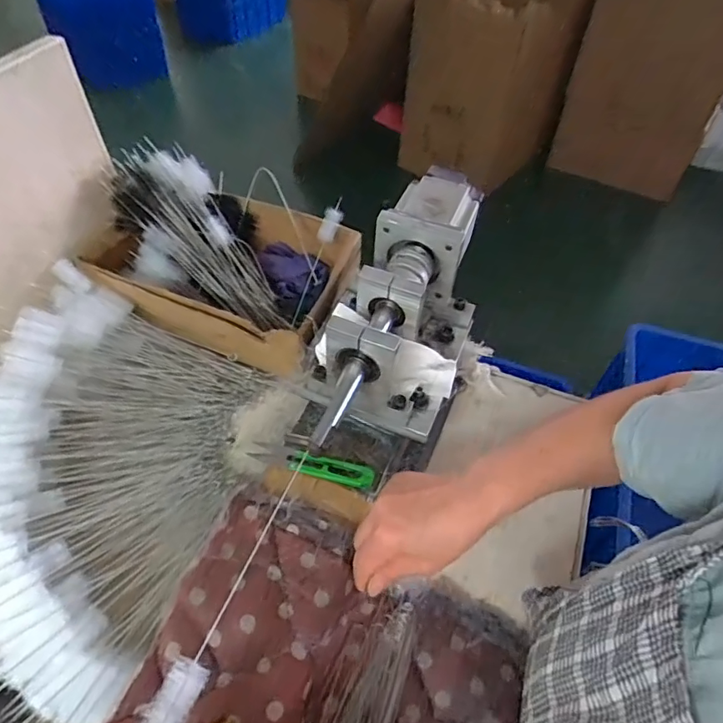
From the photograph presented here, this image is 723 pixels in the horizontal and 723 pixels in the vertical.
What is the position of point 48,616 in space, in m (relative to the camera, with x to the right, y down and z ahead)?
(-0.224, 0.182, 0.364)

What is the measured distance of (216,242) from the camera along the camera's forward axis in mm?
609

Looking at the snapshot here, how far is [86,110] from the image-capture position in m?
0.539

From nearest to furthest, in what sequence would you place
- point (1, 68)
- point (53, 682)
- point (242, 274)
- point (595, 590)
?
point (595, 590), point (53, 682), point (1, 68), point (242, 274)

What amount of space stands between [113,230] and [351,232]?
0.279 meters

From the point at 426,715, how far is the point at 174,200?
581 mm

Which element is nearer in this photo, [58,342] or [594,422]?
[594,422]

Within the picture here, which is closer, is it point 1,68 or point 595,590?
point 595,590

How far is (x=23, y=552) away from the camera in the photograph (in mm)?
391

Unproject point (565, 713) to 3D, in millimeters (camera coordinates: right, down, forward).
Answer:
(107, 185, 268)

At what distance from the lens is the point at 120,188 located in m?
0.581

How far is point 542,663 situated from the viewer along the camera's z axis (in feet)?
0.995

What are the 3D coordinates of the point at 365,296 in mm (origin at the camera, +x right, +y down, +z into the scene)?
(3, -60, 472)

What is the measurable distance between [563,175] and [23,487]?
8.039 ft

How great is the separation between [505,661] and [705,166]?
2.353m

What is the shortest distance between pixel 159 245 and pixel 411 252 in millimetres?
307

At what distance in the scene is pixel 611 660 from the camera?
255 millimetres

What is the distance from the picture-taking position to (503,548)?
493mm

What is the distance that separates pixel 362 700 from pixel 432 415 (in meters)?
0.239

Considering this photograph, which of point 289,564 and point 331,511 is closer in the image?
point 289,564

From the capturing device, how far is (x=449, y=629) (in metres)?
0.428

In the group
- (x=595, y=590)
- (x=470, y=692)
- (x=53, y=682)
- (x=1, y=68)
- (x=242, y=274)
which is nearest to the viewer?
(x=595, y=590)

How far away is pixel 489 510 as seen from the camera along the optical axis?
1.247ft
